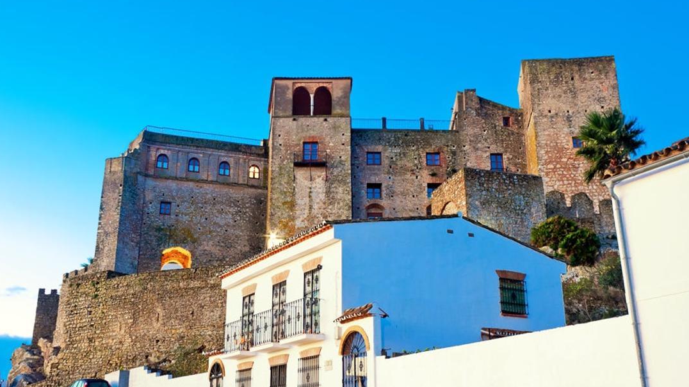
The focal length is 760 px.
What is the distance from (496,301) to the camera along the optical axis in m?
19.2

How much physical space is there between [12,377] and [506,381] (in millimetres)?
31501

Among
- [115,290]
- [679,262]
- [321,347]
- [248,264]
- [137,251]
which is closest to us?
[679,262]

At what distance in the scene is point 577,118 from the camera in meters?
43.3

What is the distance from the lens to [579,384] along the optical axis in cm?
1132

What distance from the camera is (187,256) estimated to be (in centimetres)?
4618

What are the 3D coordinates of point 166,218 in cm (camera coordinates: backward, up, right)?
(-4577, -151, -1070)

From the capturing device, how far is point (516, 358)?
12480 mm

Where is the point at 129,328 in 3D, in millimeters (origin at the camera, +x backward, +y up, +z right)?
(-34070, -6059, -9631)

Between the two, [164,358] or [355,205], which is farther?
[355,205]

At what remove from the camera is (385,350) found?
54.2ft

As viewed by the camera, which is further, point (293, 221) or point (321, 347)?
point (293, 221)

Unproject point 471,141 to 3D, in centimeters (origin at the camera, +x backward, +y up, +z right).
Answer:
(-4625, 322, 780)

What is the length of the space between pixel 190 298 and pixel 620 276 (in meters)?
17.8

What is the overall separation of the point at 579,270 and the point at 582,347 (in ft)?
67.5

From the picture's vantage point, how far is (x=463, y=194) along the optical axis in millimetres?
34806

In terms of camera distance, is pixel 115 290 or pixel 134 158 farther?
pixel 134 158

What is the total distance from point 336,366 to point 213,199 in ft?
102

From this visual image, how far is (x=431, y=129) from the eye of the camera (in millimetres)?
47735

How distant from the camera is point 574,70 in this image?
44313 mm

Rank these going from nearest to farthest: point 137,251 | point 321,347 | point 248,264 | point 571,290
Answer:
point 321,347 → point 248,264 → point 571,290 → point 137,251

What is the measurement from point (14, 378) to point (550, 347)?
105 ft

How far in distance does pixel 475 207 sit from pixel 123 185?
837 inches
